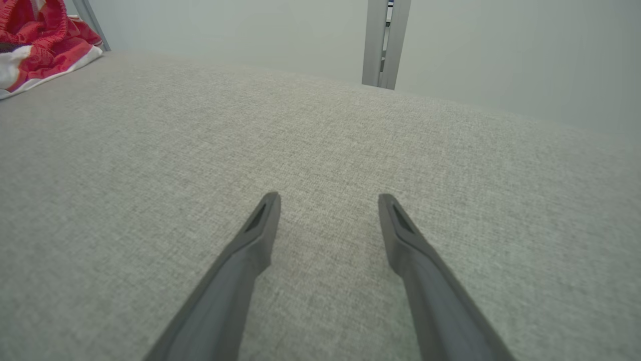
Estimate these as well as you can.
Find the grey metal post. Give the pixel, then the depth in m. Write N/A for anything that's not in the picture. <383, 45>, 0.499 m
